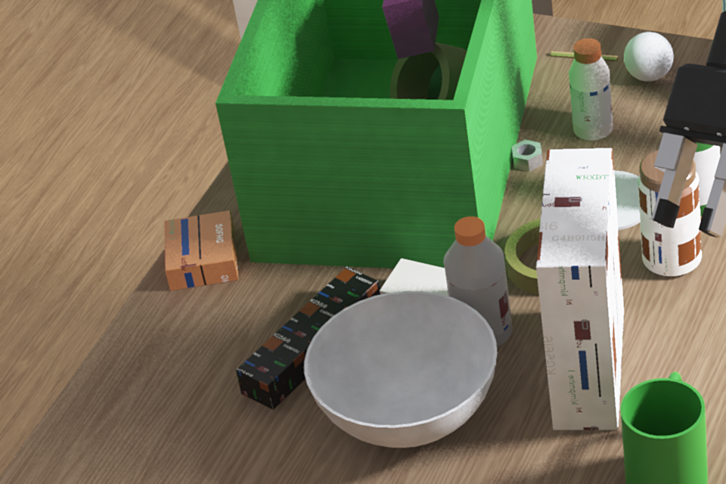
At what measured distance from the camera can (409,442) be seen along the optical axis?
202.8 cm

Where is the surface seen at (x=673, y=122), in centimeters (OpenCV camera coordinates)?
(27.9, -10.7, 191.4)

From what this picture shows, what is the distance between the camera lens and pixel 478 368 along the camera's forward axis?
6.922 ft

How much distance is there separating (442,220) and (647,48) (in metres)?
0.38

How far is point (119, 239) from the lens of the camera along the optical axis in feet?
11.95

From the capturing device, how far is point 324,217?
225.6 centimetres

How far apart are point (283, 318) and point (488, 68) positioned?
34.1 cm

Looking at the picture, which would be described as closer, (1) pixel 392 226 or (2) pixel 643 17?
(1) pixel 392 226

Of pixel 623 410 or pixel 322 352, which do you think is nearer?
pixel 623 410

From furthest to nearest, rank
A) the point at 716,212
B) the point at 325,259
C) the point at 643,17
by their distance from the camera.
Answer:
1. the point at 643,17
2. the point at 325,259
3. the point at 716,212

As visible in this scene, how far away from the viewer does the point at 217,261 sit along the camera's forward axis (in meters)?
2.29

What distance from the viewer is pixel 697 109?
1.90 metres

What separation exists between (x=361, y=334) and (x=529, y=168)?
341 mm

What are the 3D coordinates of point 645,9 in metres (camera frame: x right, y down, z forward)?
(0.523, -0.430, 3.941)

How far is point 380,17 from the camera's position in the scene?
252.5 cm

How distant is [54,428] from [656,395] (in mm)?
617

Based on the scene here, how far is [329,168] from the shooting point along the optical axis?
2.21 meters

